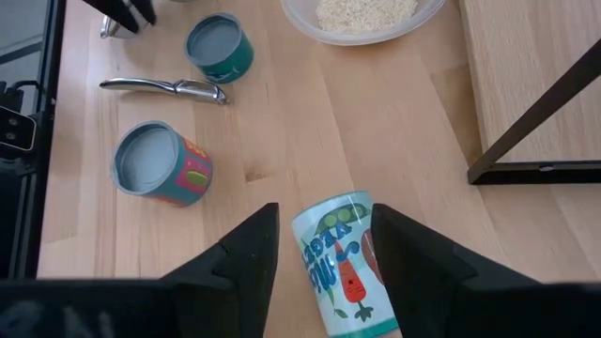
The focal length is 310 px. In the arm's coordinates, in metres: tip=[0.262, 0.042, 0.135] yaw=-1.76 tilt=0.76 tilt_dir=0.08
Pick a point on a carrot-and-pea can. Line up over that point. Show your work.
Carrot-and-pea can: pixel (331, 226)
Going straight down, the gripper lands at: (351, 247)
Error right in the image ≈ -0.012 m
Error up in the image ≈ 0.013 m
Image right, in the arm's axes = (cos(yaw), sin(yaw)) = (cos(-1.76), sin(-1.76)) = (-0.188, -0.982)
Image up, in the arm's axes = (-sin(yaw), cos(yaw)) = (0.982, -0.188)
Move = error right × image right + error up × image up = -0.012 × (-0.188, -0.982) + 0.013 × (0.982, -0.188) = (0.015, 0.009) m
Target = tip + move = (0.262, 0.042) + (0.015, 0.009) = (0.277, 0.051) m
Length of the move = √(0.015² + 0.009²) = 0.017 m
Lined up before moving (within 0.02 m)? 0.017 < 0.02, so yes
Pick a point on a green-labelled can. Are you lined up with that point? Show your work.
Green-labelled can: pixel (218, 47)
Going straight down, the gripper lands at: (351, 247)
Error right in the image ≈ -0.123 m
Error up in the image ≈ 0.202 m
Image right, in the arm's axes = (cos(yaw), sin(yaw)) = (cos(-1.76), sin(-1.76)) = (-0.188, -0.982)
Image up, in the arm's axes = (-sin(yaw), cos(yaw)) = (0.982, -0.188)
Move = error right × image right + error up × image up = -0.123 × (-0.188, -0.982) + 0.202 × (0.982, -0.188) = (0.221, 0.083) m
Target = tip + move = (0.262, 0.042) + (0.221, 0.083) = (0.483, 0.125) m
Length of the move = √(0.221² + 0.083²) = 0.236 m
Lined up (within 0.02 m)? 0.236 ≥ 0.02, so no
